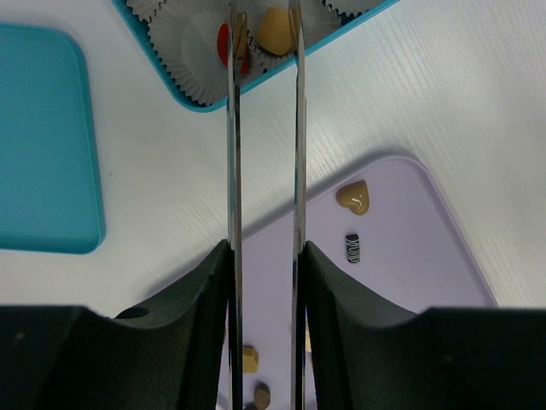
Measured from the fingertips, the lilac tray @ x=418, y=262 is 214 mm away.
